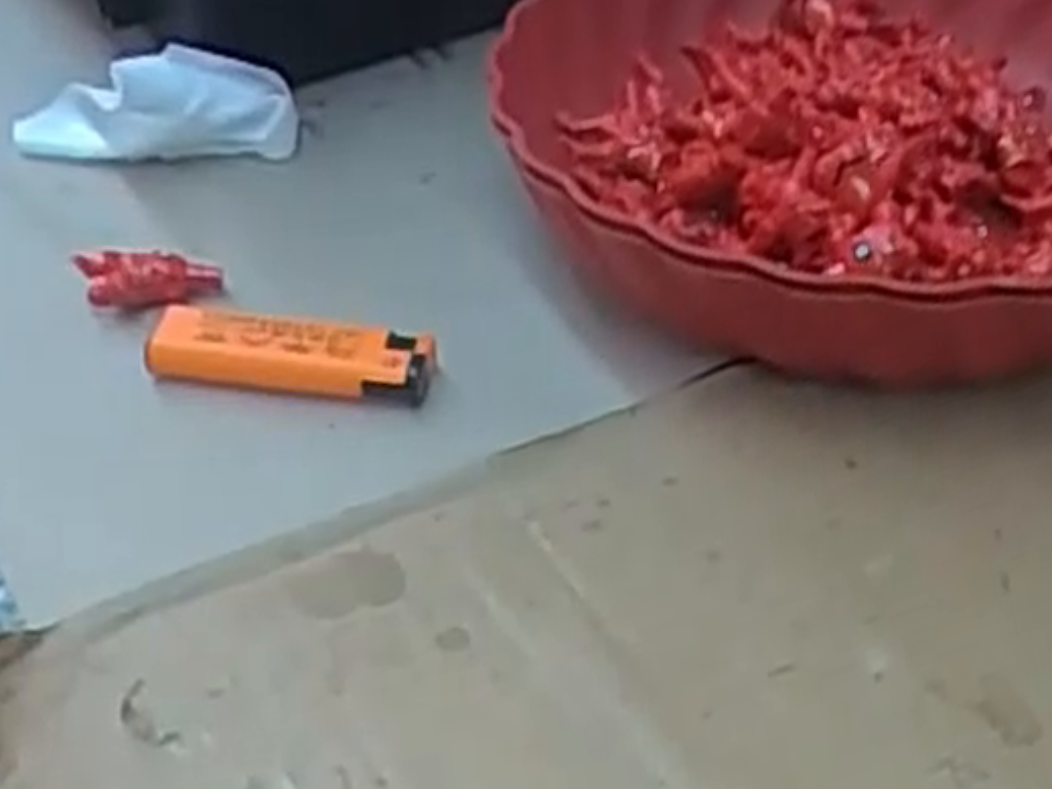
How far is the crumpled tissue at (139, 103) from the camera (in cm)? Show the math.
Edge pixels: (14, 122), (298, 119)
Physical size ≈ 9.6 cm
Size in pixels = √((298 - 14)² + (122 - 119)²) = 284 px
Focal length ≈ 1560 px
Depth = focal length × physical size / size in pixels = 1560 × 9.6 / 284 = 52.7 cm
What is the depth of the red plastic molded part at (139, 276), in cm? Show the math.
Edge pixels: (82, 277), (223, 277)
Physical size ≈ 4.3 cm
Size in pixels = 223 - 82 = 141 px
Depth = focal length × physical size / size in pixels = 1560 × 4.3 / 141 = 47.6 cm
